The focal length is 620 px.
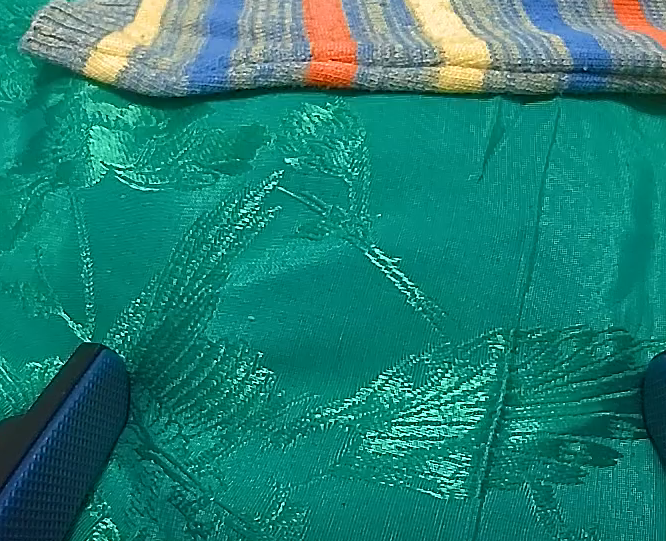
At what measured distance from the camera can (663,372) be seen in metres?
0.09

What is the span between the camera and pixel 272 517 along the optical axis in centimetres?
8.9

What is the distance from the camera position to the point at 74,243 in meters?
0.12

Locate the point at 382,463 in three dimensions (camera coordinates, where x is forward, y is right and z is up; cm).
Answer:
(9.2, 0.7, -3.0)

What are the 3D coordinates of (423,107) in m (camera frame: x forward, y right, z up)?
(0.128, 0.019, 0.035)

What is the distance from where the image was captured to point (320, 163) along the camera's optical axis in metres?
0.12

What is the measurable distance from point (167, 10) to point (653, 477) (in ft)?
0.50

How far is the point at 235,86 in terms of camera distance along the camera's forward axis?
132 millimetres

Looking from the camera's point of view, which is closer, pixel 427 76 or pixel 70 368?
pixel 70 368

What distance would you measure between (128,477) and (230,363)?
26mm

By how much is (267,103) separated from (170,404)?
6.8 centimetres

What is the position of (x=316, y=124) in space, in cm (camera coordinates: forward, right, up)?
(12.6, -0.4, 3.0)

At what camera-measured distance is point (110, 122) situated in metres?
0.13

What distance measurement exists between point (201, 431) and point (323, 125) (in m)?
0.07

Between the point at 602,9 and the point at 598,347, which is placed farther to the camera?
the point at 602,9

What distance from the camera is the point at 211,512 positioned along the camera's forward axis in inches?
3.53

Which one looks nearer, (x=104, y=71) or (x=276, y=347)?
(x=276, y=347)

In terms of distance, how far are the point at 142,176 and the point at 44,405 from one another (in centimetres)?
5.5

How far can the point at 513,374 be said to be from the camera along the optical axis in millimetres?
98

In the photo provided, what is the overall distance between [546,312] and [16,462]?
0.09 meters

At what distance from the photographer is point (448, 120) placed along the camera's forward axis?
4.96 inches
